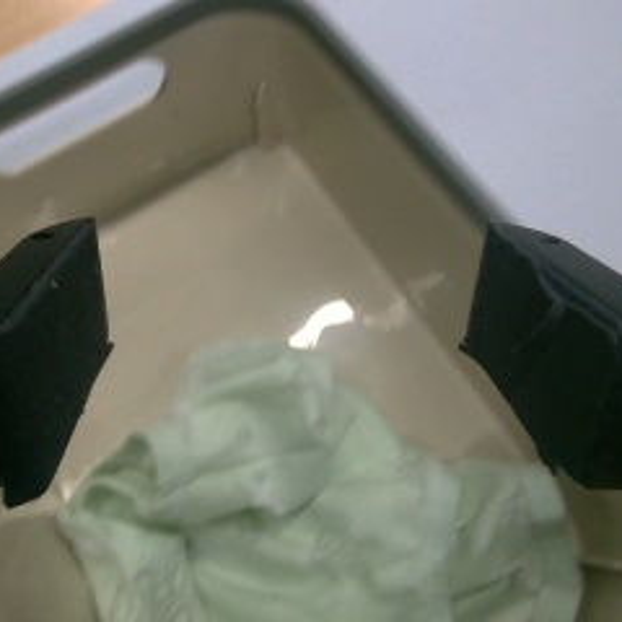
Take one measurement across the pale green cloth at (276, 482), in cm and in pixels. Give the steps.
True span ≈ 16.9 cm
Endpoints: (84, 482), (553, 482)
Span in pixels = 553 - 84 = 469 px
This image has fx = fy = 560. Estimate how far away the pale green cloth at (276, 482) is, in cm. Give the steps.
Depth = focal length · true span / span in pixels = 560 · 16.9 / 469 = 20.2 cm
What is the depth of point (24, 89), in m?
0.205
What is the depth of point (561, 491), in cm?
21.3
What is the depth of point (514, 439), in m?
0.224
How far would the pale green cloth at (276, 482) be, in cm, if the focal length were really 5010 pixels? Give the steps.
Depth = focal length · true span / span in pixels = 5010 · 16.9 / 469 = 180.5 cm
